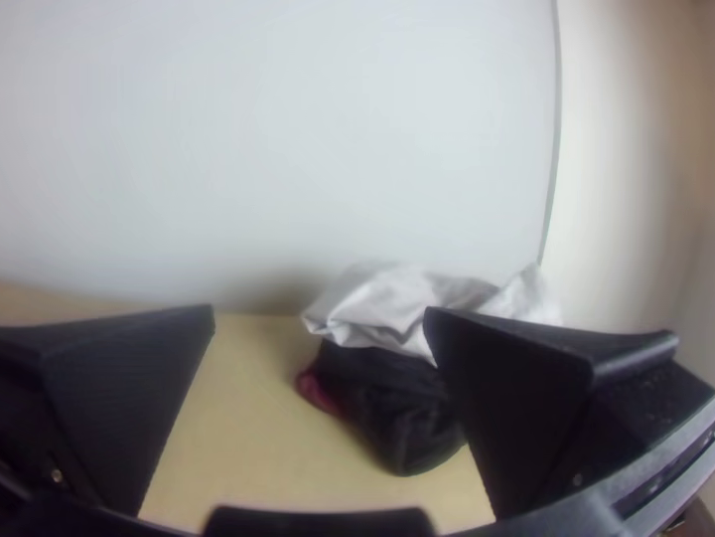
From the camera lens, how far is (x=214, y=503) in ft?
0.792

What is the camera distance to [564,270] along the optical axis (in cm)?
79.3

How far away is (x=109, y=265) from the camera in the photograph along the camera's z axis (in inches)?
24.75

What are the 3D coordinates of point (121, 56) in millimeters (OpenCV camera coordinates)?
(-471, -419, 464)

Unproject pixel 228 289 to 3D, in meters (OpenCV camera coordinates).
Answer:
(-0.271, 0.050, 0.690)

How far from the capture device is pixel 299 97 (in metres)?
0.563

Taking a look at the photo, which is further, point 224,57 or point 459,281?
point 224,57

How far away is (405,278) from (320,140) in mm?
342

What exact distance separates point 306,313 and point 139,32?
63.8 cm

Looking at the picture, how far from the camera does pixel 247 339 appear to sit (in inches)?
20.09

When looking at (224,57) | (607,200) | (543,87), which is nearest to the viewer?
(224,57)

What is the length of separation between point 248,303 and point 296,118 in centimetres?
39.6

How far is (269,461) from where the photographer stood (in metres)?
0.304

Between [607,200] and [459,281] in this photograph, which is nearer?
[459,281]

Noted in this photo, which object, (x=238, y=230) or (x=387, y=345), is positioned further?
(x=238, y=230)

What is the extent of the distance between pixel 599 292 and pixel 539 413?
105.8 centimetres

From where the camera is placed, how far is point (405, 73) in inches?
22.39

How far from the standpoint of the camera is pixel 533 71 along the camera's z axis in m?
0.590

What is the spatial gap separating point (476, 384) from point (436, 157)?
2.055ft

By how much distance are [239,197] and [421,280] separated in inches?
15.72

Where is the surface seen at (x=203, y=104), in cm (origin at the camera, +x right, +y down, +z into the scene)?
(-28.7, -30.4, 54.0)

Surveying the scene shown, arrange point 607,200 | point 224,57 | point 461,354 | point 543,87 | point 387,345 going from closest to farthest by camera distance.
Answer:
point 461,354 < point 387,345 < point 224,57 < point 543,87 < point 607,200

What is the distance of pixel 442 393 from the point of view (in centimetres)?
33.5
